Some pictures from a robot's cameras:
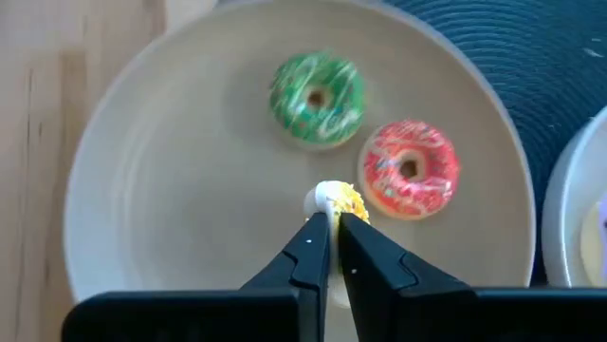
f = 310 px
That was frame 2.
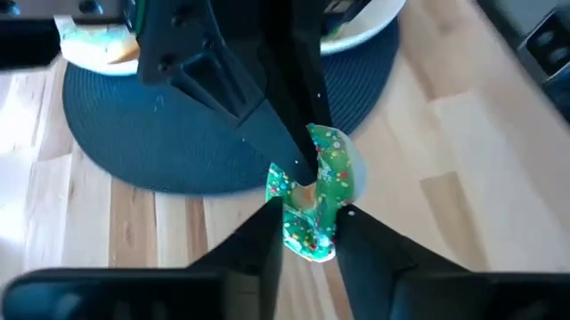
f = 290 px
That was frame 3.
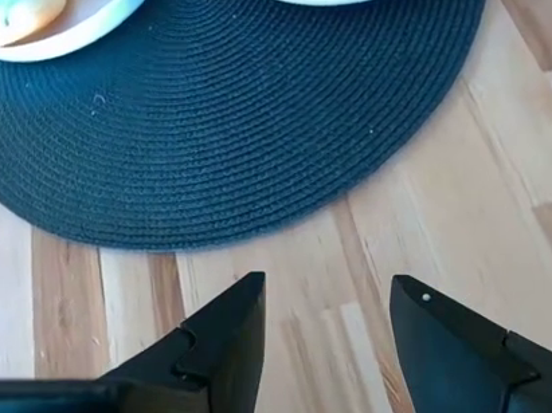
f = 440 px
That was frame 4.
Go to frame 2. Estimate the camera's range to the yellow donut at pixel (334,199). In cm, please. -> About 11.3 cm
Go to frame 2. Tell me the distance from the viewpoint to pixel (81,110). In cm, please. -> About 16.4 cm
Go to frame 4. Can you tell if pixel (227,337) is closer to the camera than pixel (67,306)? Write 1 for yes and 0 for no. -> 1
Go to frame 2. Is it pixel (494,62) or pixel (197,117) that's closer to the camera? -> Pixel (197,117)
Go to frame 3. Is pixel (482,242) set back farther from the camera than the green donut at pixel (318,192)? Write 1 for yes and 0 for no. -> 1
